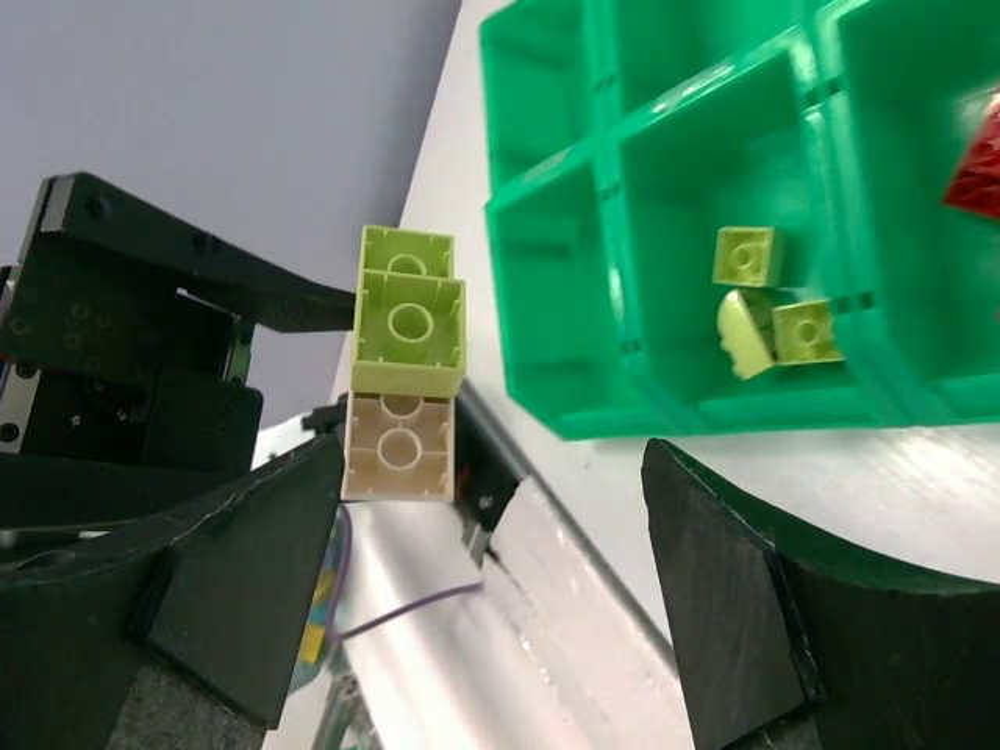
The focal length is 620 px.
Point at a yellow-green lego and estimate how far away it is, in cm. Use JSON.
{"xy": [803, 327], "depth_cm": 31.9}
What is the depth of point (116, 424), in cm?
22.1
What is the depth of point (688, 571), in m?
0.108
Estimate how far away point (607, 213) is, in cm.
34.9
